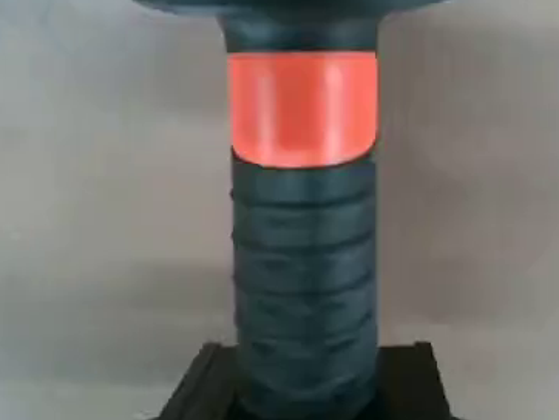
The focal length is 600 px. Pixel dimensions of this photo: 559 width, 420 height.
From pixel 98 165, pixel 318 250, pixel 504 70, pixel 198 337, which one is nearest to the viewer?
pixel 318 250

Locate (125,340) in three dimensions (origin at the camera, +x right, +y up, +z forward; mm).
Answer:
(-59, -51, 245)

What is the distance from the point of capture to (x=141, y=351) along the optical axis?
0.25m

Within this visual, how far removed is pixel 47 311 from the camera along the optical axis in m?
0.24

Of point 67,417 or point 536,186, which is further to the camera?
point 67,417

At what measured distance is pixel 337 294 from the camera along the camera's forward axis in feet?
0.33

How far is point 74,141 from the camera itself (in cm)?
21.6

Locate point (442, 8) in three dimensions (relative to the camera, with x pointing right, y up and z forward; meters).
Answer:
(0.054, 0.068, 0.192)

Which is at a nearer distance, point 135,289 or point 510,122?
point 510,122

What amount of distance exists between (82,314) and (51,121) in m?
0.07

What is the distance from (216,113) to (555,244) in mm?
136

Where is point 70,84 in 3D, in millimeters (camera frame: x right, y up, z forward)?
(-70, 43, 209)

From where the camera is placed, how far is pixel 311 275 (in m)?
0.10

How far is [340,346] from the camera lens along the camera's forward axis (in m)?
0.10

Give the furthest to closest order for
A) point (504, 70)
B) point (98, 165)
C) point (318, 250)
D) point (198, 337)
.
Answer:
point (198, 337) > point (98, 165) > point (504, 70) > point (318, 250)

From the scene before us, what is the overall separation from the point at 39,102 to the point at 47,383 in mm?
114

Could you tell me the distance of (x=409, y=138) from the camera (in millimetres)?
209

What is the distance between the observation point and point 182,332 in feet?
0.80

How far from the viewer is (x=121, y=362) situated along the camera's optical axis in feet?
0.81

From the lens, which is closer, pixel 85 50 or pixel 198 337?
pixel 85 50

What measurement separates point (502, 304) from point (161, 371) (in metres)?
0.14

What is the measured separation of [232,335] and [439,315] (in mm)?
82
